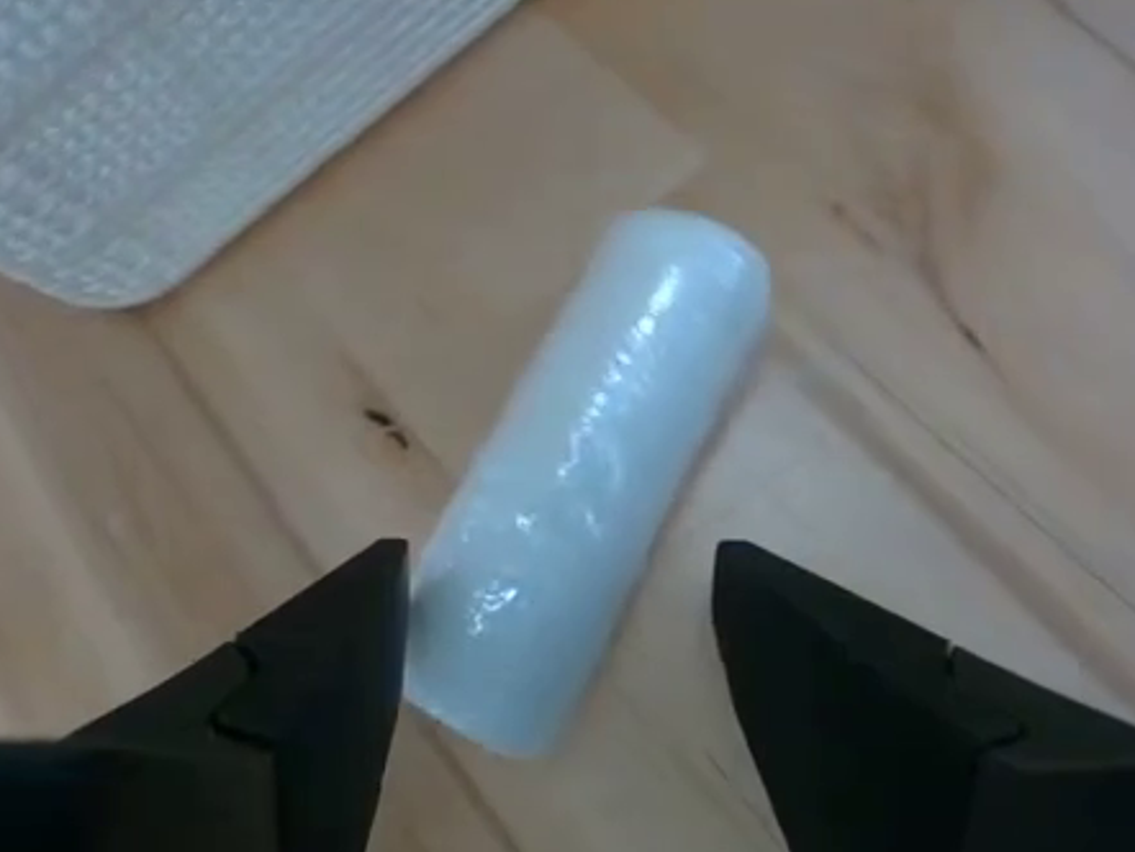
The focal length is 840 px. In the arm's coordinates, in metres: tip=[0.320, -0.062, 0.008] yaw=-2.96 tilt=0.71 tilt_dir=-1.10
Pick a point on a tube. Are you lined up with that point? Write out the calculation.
Tube: pixel (591, 468)
Where the gripper would land if it went straight down: (572, 578)
Error right in the picture ~ 0.004 m
Error up in the picture ~ 0.016 m
Picture right, in the arm's axes = (cos(yaw), sin(yaw)) = (cos(-2.96), sin(-2.96)) = (-0.984, -0.181)
Picture up, in the arm's axes = (-sin(yaw), cos(yaw)) = (0.181, -0.984)
Move = error right * picture right + error up * picture up = 0.004 * (-0.984, -0.181) + 0.016 * (0.181, -0.984) = (-0.001, -0.016) m
Goal = tip + move = (0.320, -0.062) + (-0.001, -0.016) = (0.319, -0.078) m
Distance to move = sqrt((-0.001)**2 + (-0.016)**2) = 0.016 m
Lined up (within 0.02 m)? 0.016 < 0.02, so yes
